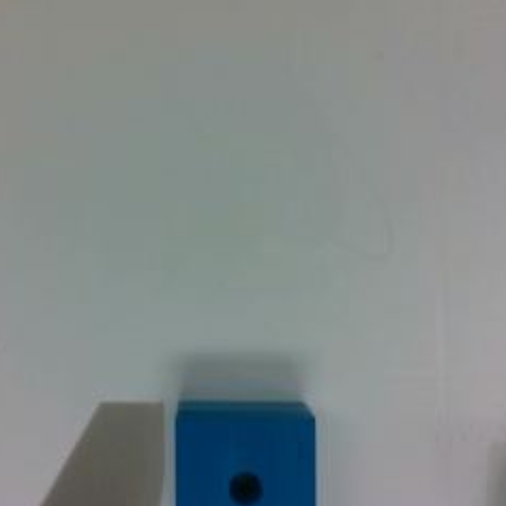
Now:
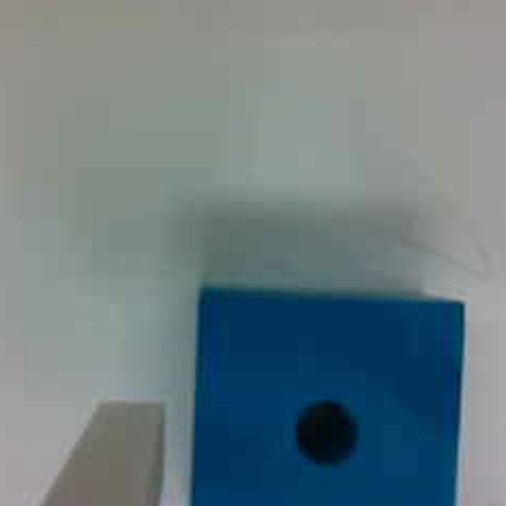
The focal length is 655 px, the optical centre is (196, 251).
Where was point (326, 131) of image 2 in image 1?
[244, 314]
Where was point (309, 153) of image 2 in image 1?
[235, 326]
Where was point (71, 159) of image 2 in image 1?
[103, 334]
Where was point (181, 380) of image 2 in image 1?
[168, 455]
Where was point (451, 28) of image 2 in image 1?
[311, 256]
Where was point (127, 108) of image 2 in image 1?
[133, 305]
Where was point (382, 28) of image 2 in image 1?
[273, 257]
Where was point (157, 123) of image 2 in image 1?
[150, 312]
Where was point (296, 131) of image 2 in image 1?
[228, 315]
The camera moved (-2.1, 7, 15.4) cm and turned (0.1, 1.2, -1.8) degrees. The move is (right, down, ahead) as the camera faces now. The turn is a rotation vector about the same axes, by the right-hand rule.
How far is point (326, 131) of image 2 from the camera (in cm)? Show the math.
Same point in image 1: (244, 314)
Lens distortion: small
Corrected for the turn = (244, 314) rotated by (-0.1, -1.2, 1.8) degrees = (228, 316)
Disparity in y = 316 - 131 = 185 px
Pixels from centre = 316 - 251 = 65 px
Depth = (focal length * move down - pixels from centre * move ahead) / disparity = (655 * 7 - 65 * 15.4) / 185 = (4585 - 1001) / 185 = 3584 / 185 = 19.4 cm
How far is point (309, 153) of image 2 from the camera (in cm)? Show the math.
Same point in image 1: (235, 326)
Lens distortion: small
Corrected for the turn = (235, 326) rotated by (-0.1, -1.2, 1.8) degrees = (219, 328)
Disparity in y = 328 - 153 = 175 px
Pixels from centre = 328 - 251 = 77 px
Depth = (focal length * move down - pixels from centre * move ahead) / disparity = (655 * 7 - 77 * 15.4) / 175 = (4585 - 1185.8) / 175 = 3399.2 / 175 = 19.4 cm
